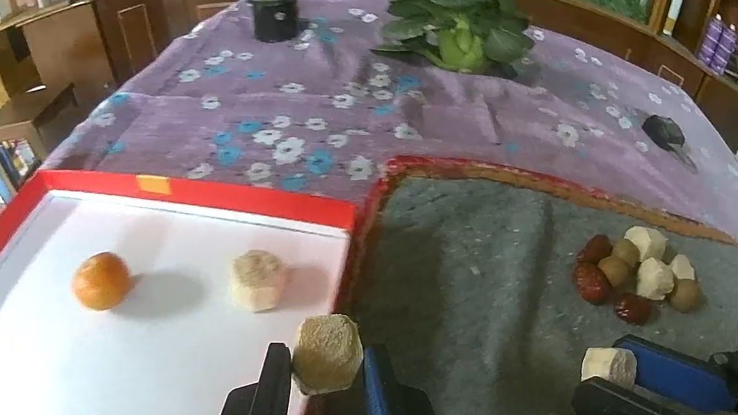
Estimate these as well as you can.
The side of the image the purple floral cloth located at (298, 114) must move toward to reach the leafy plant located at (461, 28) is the right.
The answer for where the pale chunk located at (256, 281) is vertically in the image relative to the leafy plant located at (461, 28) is down.
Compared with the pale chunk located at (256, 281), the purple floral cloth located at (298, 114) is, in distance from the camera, farther.
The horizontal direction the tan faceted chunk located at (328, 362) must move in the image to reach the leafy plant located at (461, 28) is right.
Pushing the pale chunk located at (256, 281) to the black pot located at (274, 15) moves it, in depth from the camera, farther
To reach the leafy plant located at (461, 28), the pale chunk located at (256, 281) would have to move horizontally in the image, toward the right.
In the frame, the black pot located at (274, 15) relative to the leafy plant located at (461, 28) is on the left.
